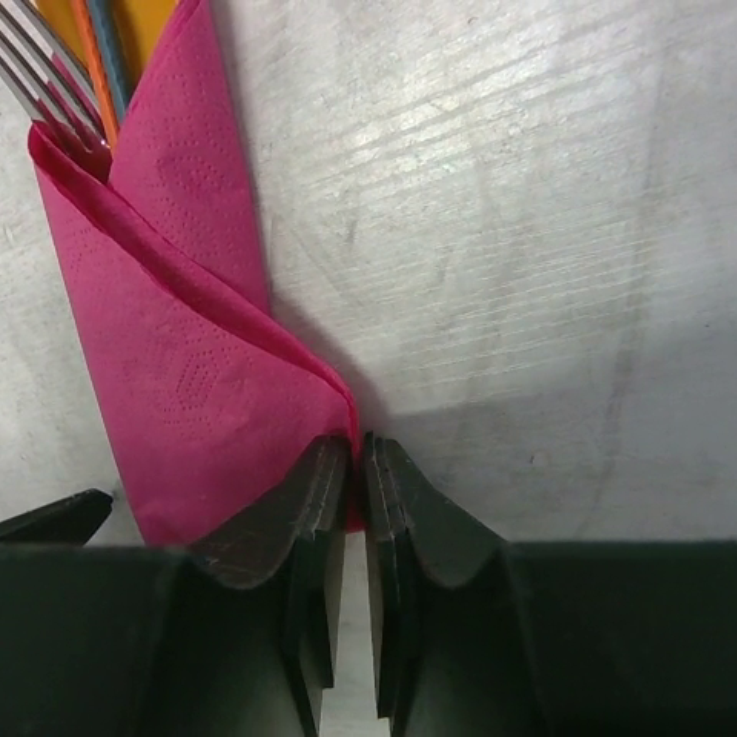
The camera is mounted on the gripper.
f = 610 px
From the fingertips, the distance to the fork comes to 0.117 metres.
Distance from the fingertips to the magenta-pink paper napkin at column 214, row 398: 0.036 metres.
